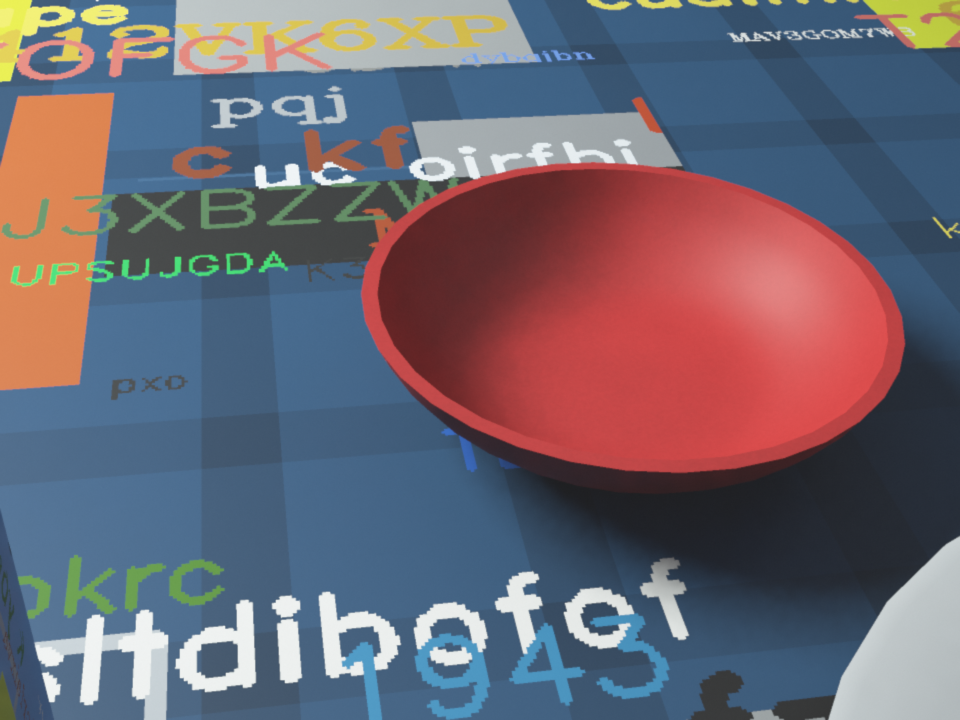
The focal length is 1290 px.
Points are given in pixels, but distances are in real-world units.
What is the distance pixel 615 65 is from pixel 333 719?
24.5 cm

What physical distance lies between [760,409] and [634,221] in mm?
57

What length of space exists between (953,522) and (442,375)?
98mm

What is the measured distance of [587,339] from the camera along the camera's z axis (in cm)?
26.7

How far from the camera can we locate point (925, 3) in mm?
434

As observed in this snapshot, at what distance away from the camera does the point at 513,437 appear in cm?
21.1

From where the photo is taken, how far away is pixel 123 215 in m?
0.306

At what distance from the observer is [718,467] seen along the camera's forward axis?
207mm

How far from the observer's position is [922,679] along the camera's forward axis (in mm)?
185

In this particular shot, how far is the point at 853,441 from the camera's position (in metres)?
0.251

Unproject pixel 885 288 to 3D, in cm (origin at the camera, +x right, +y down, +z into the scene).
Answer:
(7.9, -1.4, 25.0)

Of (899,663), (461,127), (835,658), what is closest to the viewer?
(899,663)

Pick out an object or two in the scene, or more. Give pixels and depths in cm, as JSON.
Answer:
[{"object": "bowl", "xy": [631, 325], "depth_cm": 27.2}]

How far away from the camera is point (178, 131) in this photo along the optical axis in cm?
34.1

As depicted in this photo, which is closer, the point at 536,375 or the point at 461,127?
the point at 536,375

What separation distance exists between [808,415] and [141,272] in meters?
0.147

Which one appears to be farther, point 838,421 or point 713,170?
point 713,170

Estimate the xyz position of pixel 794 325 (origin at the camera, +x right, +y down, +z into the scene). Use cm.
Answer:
(6.4, -0.7, 26.4)
